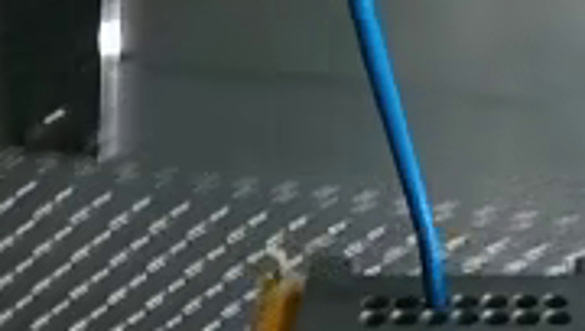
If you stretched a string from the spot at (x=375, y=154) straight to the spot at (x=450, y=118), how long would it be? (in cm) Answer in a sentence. The vector from the spot at (x=375, y=154) to the spot at (x=450, y=118) has a length of 4.1cm.
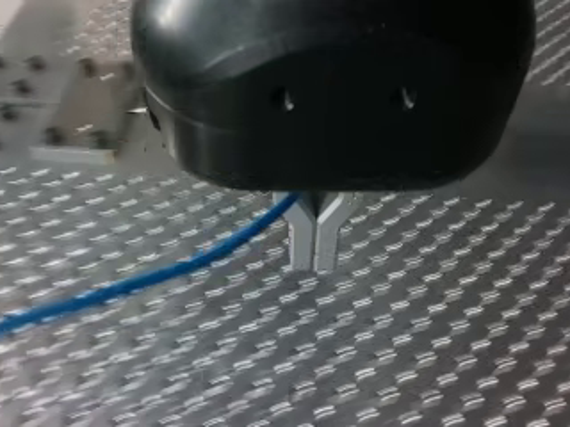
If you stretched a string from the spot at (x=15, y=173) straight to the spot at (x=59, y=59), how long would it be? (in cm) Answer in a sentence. The vector from the spot at (x=15, y=173) to the spot at (x=59, y=59) has a length of 12.6cm.
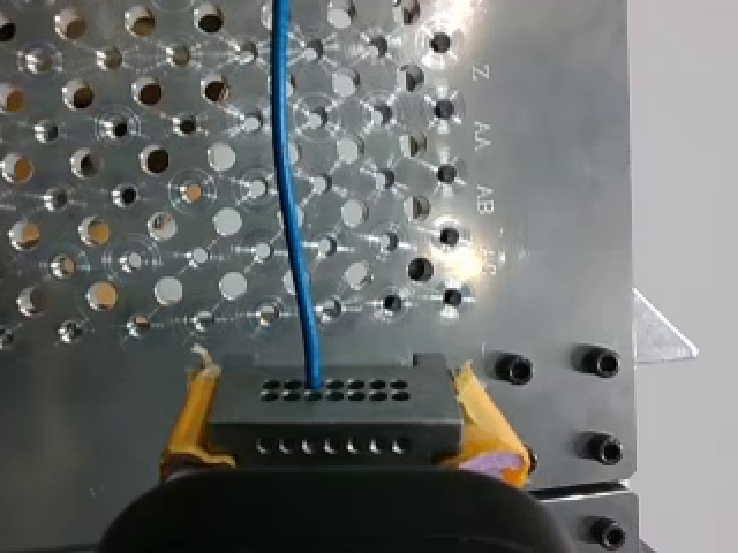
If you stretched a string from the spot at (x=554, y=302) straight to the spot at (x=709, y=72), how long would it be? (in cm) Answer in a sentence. The vector from the spot at (x=554, y=302) to the spot at (x=709, y=72) has a length of 10.2cm.
